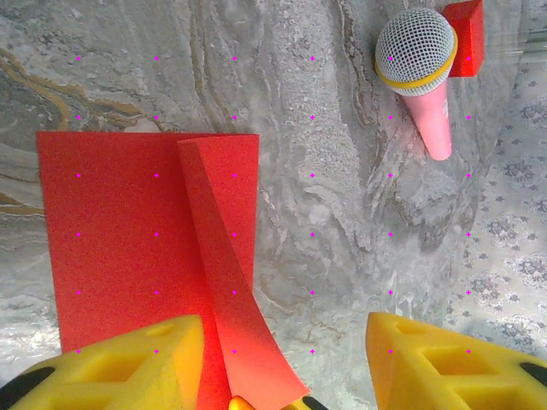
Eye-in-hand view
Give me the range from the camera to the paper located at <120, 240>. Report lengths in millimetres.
133 millimetres
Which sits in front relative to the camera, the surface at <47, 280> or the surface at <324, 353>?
the surface at <47, 280>
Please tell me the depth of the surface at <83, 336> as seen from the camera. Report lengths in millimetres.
132 millimetres
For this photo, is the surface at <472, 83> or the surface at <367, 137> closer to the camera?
the surface at <367, 137>
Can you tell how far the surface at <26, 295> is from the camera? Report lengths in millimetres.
116 millimetres
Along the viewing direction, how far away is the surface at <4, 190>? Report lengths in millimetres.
106 millimetres
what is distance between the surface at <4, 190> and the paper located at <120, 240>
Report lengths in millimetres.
41 millimetres
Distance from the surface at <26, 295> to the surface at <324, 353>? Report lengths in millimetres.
231 millimetres
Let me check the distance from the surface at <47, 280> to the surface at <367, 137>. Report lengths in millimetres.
221 millimetres
